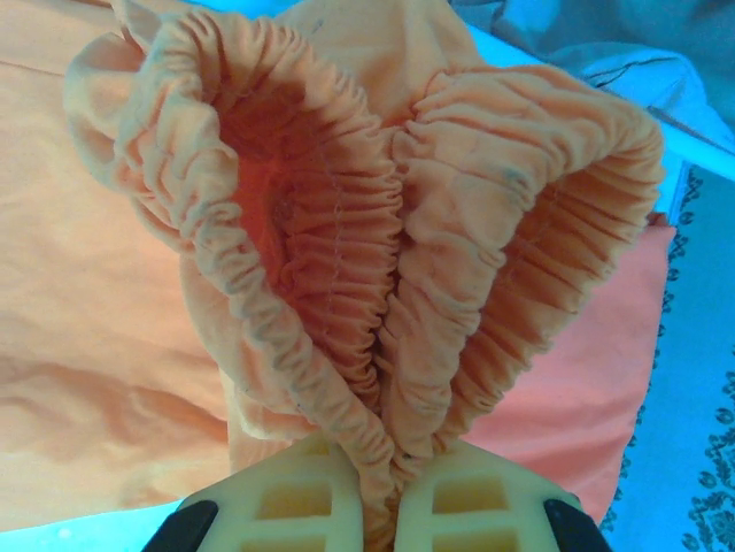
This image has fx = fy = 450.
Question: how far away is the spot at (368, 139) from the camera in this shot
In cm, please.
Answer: 7.8 centimeters

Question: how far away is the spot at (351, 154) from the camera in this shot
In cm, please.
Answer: 7.9 centimeters

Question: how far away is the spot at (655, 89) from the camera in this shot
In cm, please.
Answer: 25.4 centimeters

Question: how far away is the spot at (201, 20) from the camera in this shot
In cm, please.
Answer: 6.5 centimeters

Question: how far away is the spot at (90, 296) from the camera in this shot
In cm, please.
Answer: 26.1 centimeters

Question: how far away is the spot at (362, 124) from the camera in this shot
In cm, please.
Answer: 7.7 centimeters

